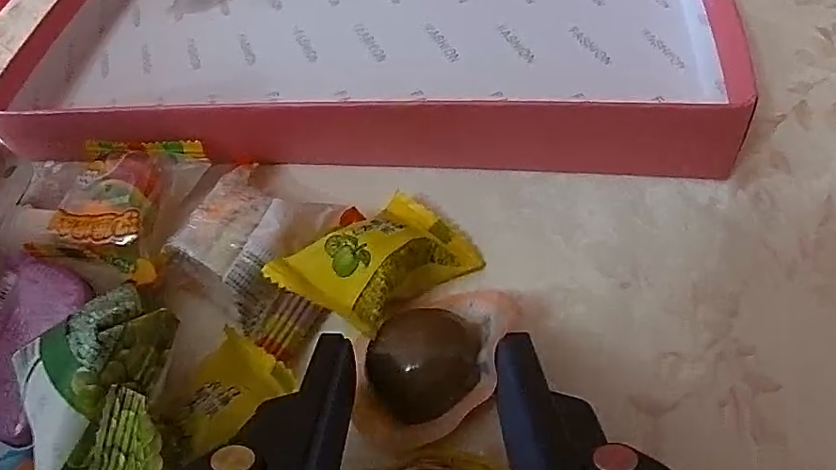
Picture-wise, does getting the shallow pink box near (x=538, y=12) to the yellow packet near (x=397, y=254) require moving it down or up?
down

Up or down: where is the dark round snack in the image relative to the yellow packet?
down

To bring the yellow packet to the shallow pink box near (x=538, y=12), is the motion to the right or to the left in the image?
right

